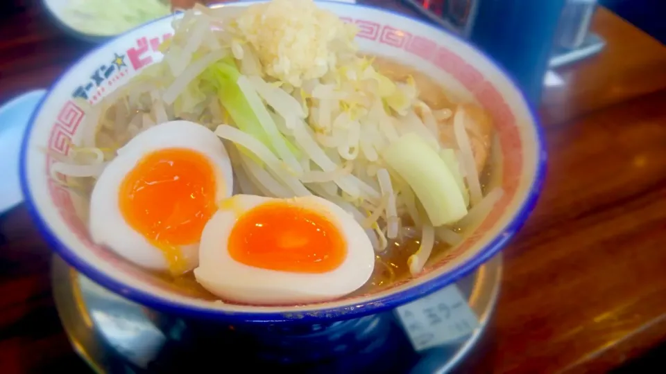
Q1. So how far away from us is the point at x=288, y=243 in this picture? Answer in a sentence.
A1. I'd estimate 25.0 cm.

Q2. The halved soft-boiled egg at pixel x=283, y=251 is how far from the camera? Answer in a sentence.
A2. The depth is 24.8 cm.

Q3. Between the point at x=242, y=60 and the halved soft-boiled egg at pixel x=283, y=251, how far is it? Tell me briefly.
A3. Around 7.7 cm, point to point.

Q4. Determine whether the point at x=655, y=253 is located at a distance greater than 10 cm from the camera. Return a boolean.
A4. True

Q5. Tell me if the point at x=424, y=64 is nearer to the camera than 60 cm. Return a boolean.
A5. True

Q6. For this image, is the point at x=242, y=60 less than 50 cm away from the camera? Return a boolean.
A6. True

